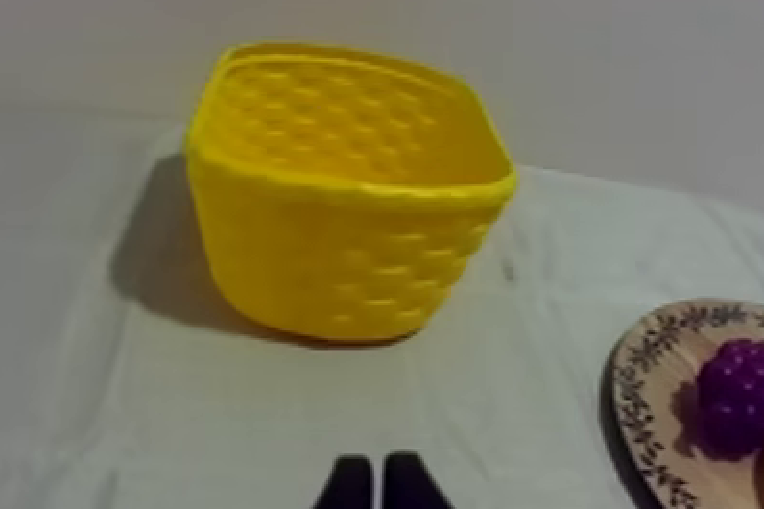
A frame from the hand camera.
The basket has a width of 0.174 metres.
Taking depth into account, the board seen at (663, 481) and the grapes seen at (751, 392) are 0.084 metres apart.
